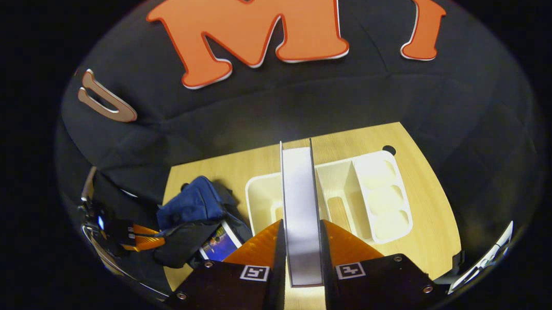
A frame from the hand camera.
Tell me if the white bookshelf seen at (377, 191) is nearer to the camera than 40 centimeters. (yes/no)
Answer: Yes.
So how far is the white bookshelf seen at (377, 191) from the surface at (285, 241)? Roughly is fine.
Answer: 28 centimeters.
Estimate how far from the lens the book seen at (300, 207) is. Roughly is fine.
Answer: 14 centimeters.
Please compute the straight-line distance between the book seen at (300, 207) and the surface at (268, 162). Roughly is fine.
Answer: 45 centimeters.
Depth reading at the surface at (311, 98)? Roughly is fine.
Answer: 40 centimeters.
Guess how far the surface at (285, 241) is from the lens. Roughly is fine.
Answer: 11 centimeters.
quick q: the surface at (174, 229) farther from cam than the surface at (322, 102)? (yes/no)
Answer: No.
